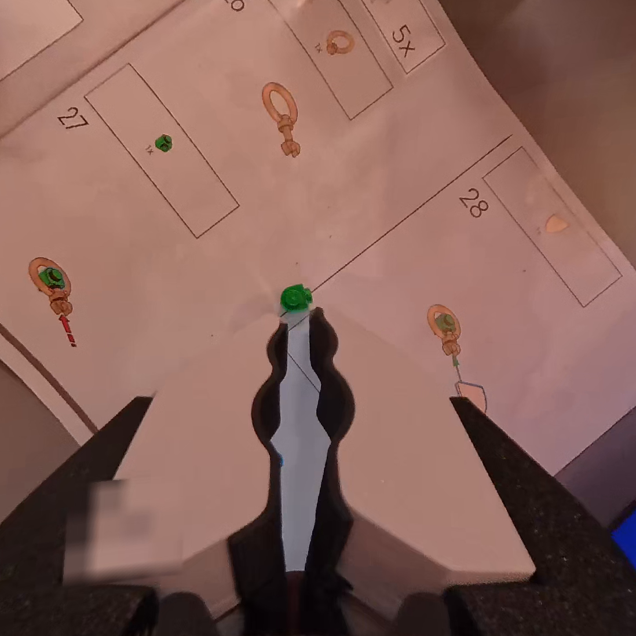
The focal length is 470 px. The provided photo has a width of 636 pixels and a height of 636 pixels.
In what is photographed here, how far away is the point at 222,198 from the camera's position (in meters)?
0.152

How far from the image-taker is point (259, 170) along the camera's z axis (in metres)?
0.154

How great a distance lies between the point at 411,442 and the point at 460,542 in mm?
20

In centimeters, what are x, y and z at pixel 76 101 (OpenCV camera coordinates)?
(-7.6, -6.7, 15.2)

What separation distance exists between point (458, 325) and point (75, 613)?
0.129 m

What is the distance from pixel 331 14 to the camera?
0.159 metres

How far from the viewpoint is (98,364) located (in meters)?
0.144

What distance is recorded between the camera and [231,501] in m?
0.070

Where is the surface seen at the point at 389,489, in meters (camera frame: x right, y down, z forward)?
(0.011, 0.028, 0.073)

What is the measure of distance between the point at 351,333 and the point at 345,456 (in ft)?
0.135

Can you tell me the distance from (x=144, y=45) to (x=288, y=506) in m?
0.153

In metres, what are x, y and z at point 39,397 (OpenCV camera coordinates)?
(-0.087, 0.025, 0.141)

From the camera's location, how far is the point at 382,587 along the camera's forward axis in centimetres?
6.7

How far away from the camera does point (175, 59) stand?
15.5cm

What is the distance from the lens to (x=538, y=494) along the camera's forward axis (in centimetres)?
7.3

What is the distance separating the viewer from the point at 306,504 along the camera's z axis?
14.4cm
